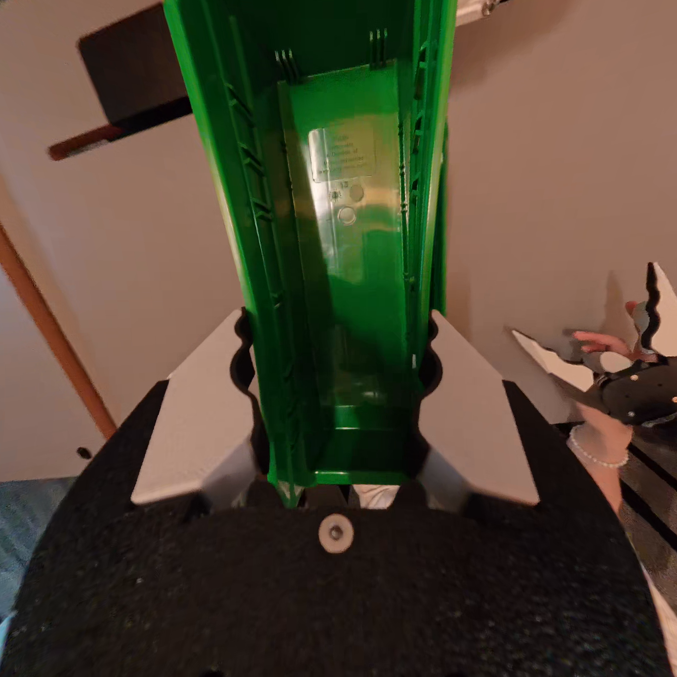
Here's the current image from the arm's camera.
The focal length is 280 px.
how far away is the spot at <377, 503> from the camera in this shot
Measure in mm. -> It's 647 millimetres away.
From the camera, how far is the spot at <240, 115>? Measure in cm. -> I'd estimate 14.0 centimetres.
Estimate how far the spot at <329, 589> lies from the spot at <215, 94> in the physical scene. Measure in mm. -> It comes to 171 millimetres.
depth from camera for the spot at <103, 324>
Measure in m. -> The spot at <103, 324> sits about 0.533 metres away.
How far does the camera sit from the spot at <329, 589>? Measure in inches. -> Looks like 1.7 inches.
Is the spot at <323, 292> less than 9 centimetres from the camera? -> No.
